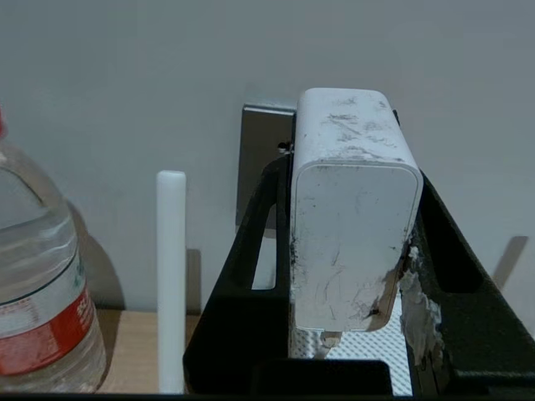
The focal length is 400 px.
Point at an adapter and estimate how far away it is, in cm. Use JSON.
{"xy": [351, 225], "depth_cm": 9.4}
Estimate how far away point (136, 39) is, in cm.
23.6
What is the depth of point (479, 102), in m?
0.256
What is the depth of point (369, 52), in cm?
24.3
